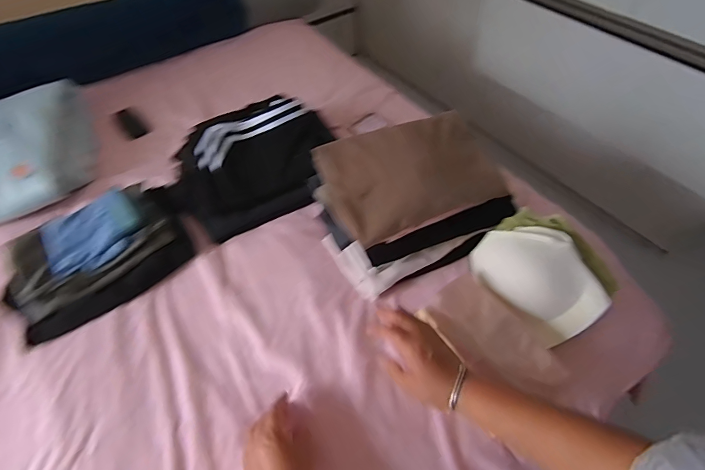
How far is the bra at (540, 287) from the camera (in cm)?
61.6
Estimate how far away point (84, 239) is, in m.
0.692
